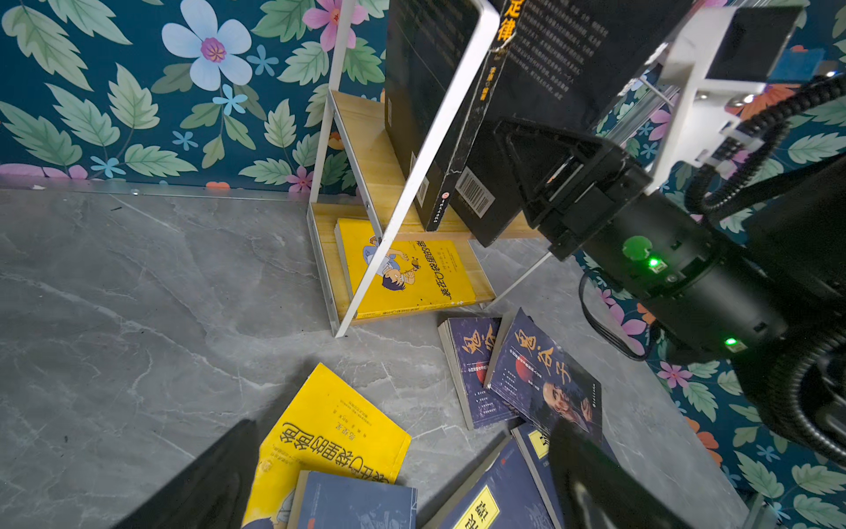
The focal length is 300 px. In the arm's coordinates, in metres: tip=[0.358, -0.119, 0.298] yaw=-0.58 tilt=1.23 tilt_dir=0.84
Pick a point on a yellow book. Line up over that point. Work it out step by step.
Yellow book: at (408, 274)
Going straight down, the gripper lands at: (295, 511)
Offset right in the picture ≈ 0.099 m
Offset up in the picture ≈ 0.266 m
Picture right, in the arm's axes = (cos(yaw), sin(yaw)) = (cos(-0.58), sin(-0.58)) = (0.836, -0.548)
Picture up, in the arm's axes = (-sin(yaw), cos(yaw)) = (0.548, 0.836)
Move = offset right × picture right + offset up × picture up = 0.099 × (0.836, -0.548) + 0.266 × (0.548, 0.836) = (0.229, 0.168) m
Target = tip + move = (0.358, -0.119) + (0.229, 0.168) = (0.587, 0.049) m
Distance to move = √(0.229² + 0.168²) = 0.284 m
Already lined up (within 0.02 m)? 0.284 ≥ 0.02, so no
